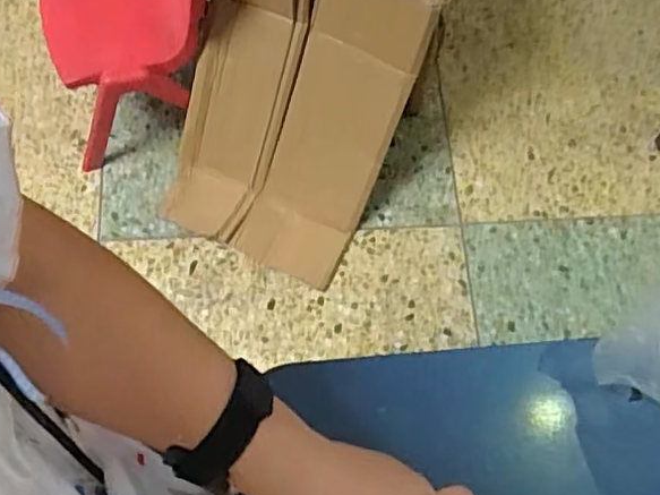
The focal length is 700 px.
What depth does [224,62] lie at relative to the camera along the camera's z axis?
1.294 metres

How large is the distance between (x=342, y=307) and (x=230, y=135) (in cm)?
40.1

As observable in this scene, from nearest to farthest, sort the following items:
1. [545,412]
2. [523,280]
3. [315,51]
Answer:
[545,412], [315,51], [523,280]

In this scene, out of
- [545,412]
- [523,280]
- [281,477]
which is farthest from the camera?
[523,280]

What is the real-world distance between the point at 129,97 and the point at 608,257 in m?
1.028

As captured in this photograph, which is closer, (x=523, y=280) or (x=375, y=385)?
(x=375, y=385)

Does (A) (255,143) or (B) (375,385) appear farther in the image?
(A) (255,143)

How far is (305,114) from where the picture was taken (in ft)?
4.365

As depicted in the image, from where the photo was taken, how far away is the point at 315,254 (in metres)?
1.404

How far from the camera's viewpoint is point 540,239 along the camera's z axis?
1.439m

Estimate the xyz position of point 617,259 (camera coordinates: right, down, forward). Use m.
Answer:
(0.565, 0.024, 1.406)

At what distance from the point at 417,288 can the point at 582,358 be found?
799 mm

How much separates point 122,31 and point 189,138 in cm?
23.9

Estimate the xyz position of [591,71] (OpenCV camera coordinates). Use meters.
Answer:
(0.577, -0.389, 1.571)

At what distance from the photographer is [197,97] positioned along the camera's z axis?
1332 millimetres

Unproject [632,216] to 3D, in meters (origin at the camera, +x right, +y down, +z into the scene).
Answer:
(0.611, -0.063, 1.448)

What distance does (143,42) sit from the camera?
126.0 cm

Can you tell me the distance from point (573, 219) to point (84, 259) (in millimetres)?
1263

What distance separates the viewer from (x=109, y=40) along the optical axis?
1.264 m

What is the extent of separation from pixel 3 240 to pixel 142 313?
0.084 m

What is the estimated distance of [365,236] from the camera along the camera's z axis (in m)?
1.409

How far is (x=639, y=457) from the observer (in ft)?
2.002

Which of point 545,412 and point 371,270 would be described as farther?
point 371,270
